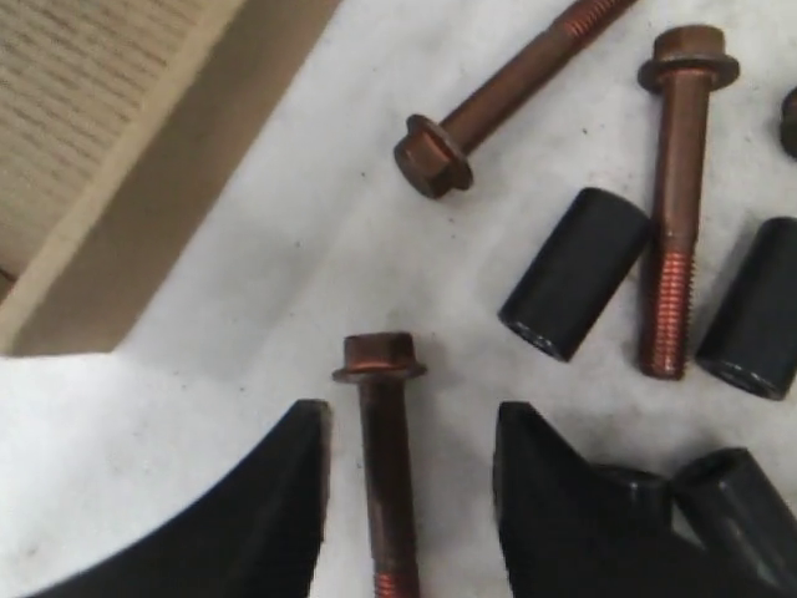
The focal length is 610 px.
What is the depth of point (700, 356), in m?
0.126
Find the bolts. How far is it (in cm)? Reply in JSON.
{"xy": [673, 211], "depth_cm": 13.1}
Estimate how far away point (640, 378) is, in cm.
13.6
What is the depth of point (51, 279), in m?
0.107
